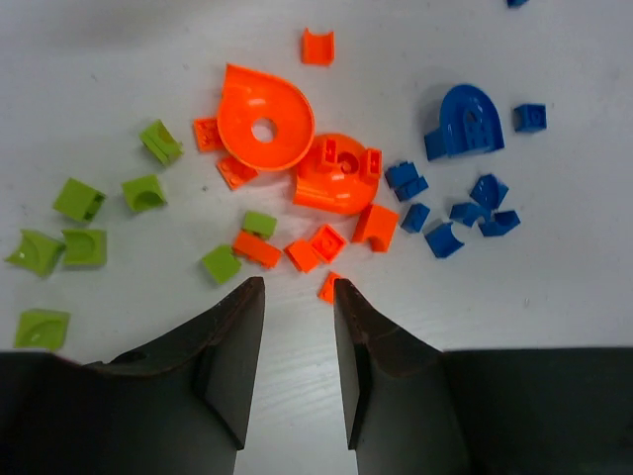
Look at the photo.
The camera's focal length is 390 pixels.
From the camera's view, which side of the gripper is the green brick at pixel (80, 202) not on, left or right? right
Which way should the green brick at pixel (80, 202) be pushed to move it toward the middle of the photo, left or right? right
